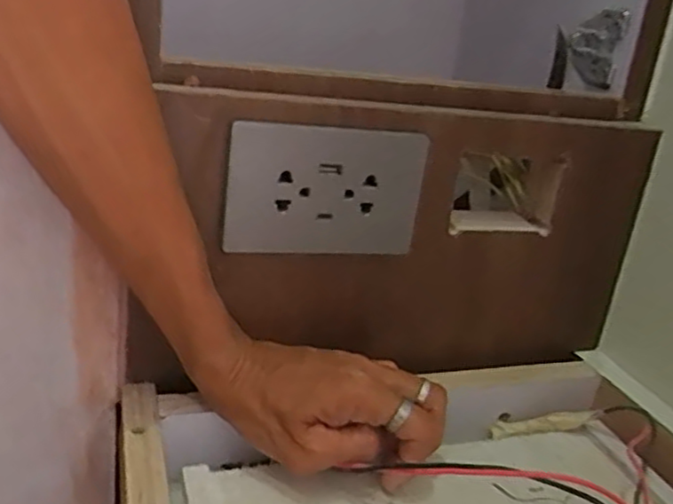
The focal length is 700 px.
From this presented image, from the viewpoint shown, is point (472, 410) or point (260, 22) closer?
point (472, 410)

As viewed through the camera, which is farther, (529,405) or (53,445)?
(529,405)

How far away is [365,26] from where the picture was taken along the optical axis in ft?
2.775

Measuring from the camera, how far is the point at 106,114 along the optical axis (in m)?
0.301

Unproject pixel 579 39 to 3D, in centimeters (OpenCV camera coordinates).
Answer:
(19.4, -17.0, 55.6)

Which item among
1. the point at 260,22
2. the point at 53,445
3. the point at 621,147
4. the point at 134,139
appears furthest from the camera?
the point at 260,22

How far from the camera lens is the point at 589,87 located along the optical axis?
0.544 m

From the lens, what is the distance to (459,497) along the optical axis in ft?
1.360

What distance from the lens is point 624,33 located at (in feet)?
1.691

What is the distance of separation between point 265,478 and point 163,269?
147mm

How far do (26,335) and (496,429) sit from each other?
12.53 inches

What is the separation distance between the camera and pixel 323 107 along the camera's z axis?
40.5cm

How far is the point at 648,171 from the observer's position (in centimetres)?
49.2

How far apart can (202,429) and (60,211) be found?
15.4cm

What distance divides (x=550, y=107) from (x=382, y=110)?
140 mm

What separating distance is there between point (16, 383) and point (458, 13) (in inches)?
20.78

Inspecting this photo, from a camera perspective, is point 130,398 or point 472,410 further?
point 472,410

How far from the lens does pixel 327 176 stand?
1.342 ft

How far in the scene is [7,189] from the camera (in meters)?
0.361

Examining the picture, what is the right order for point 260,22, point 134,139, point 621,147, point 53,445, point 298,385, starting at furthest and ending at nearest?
1. point 260,22
2. point 621,147
3. point 53,445
4. point 298,385
5. point 134,139

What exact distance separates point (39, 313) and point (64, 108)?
0.478 feet

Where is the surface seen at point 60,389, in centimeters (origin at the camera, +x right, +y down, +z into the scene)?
(-16.3, 8.2, 41.2)

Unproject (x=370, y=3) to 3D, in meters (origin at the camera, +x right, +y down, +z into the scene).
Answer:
(0.041, -0.294, 0.826)
